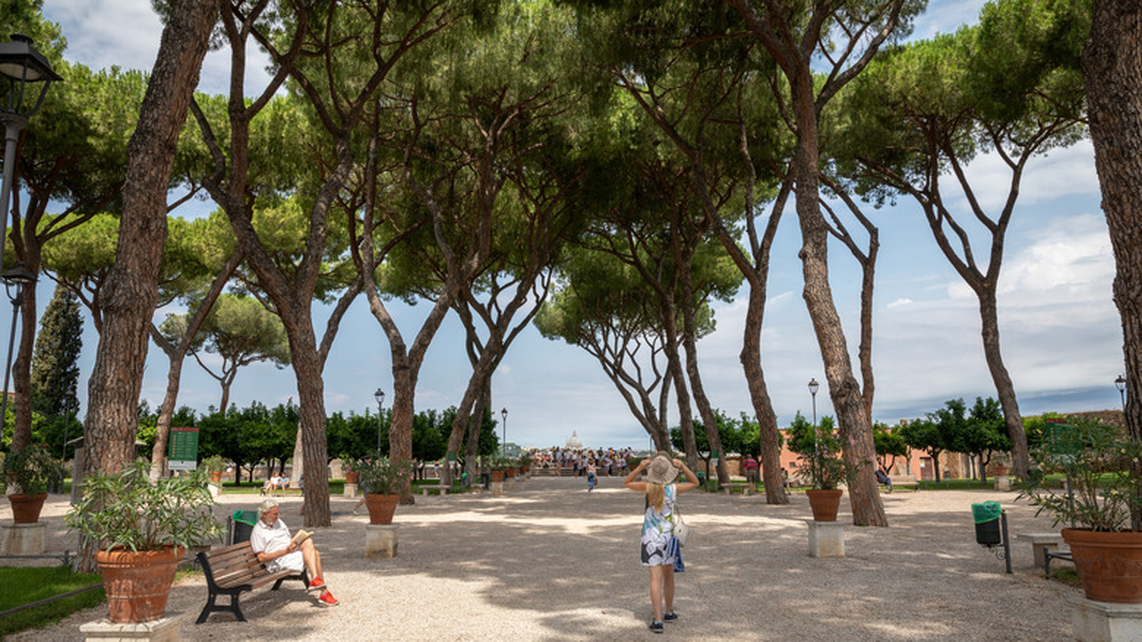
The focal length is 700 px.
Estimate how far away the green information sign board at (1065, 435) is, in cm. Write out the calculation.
Opposite edges: (1045, 440), (1079, 440)
Physical size ≈ 23.9 cm
Apparent size = 1079 - 1045 = 34 px
Depth = focal length * physical size / apparent size = 700 * 23.9 / 34 = 492.1 cm
